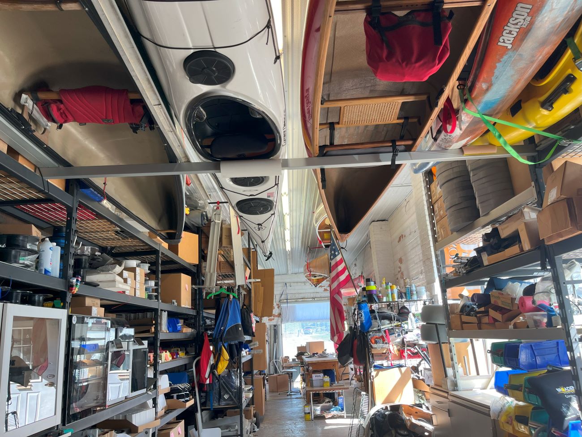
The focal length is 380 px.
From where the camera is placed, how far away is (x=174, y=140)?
225 centimetres

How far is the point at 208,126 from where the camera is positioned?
7.93 ft

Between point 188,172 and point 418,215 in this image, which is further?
point 418,215

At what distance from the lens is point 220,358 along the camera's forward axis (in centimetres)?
477

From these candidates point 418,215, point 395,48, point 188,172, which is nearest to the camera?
point 395,48

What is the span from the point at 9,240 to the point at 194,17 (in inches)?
54.5

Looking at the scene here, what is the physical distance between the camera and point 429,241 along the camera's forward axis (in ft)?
20.4

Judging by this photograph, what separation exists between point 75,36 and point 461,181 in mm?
2903

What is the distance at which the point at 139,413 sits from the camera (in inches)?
120

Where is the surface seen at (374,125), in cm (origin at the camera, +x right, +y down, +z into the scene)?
(57, -62, 254)

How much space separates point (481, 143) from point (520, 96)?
40cm

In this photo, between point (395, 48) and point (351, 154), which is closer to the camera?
point (395, 48)

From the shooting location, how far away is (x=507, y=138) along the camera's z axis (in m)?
2.22

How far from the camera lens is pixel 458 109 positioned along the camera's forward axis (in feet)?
6.80

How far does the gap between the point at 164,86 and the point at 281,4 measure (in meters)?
1.35

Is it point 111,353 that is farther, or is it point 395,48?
point 111,353

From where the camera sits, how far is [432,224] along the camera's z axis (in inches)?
153

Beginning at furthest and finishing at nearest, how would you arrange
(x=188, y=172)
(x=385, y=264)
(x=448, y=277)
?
(x=385, y=264), (x=448, y=277), (x=188, y=172)

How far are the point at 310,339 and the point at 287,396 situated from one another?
5.66m

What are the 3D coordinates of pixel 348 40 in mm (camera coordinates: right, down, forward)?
(289, -890, 1877)

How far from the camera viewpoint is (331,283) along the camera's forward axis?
204 inches

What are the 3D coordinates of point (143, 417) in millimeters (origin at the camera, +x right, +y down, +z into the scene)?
(-1215, 1642, 3098)

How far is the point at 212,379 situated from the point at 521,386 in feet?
12.4
